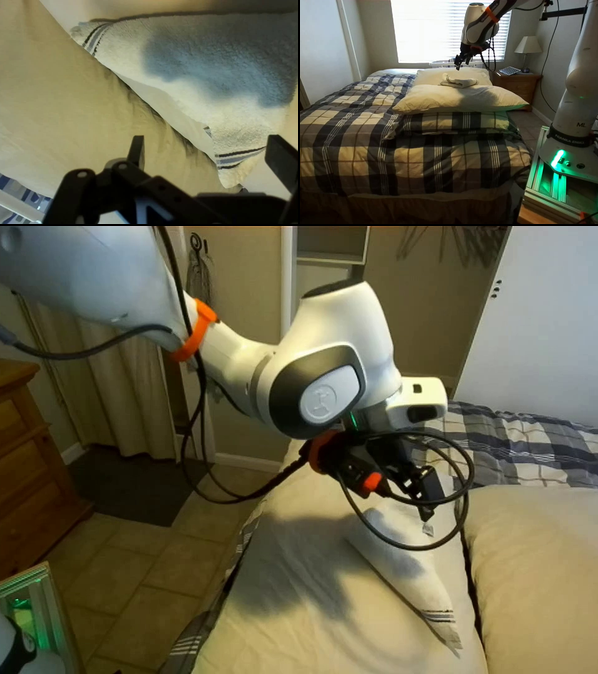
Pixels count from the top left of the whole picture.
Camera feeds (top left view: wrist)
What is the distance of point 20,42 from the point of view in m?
0.38

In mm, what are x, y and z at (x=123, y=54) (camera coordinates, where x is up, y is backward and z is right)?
(57, -228, -25)

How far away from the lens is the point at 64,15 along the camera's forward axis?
1.022ft

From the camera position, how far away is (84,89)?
38.9 centimetres

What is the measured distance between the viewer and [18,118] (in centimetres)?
42.9

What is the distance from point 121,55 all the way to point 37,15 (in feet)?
0.71

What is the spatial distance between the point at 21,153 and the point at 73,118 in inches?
6.28

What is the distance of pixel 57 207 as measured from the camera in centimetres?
8.9

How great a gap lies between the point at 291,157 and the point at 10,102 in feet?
1.44

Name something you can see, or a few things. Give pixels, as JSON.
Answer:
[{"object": "small tag", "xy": [207, 131]}, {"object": "towel", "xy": [181, 62]}]

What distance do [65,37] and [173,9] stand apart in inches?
8.32

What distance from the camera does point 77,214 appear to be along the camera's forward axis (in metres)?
0.09

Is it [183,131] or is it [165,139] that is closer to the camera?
[183,131]

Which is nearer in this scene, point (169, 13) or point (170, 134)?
point (169, 13)

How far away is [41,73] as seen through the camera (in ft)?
1.27

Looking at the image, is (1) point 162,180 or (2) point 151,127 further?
(2) point 151,127

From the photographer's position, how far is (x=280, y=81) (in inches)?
6.74

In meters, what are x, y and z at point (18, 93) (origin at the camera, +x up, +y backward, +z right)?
(0.031, -0.408, -0.223)
